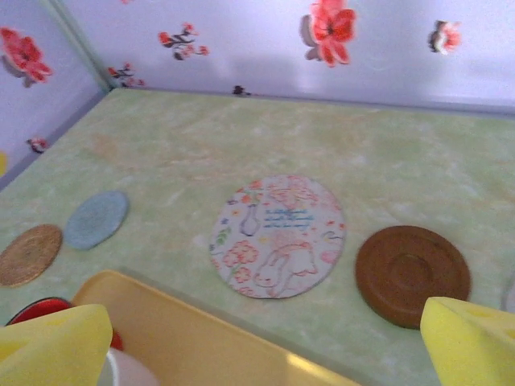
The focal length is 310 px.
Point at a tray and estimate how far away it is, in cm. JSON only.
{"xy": [188, 346], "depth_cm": 33.2}
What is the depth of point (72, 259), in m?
0.46
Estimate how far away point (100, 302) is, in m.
0.39
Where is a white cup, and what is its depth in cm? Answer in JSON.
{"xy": [122, 370], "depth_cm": 23.8}
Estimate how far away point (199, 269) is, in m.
0.39
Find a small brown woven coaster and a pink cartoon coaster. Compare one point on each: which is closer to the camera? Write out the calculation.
Small brown woven coaster: at (33, 251), depth: about 48.1 cm
Pink cartoon coaster: at (279, 232), depth: about 39.6 cm
Compare the depths: 39.6 < 48.1
Closer: pink cartoon coaster
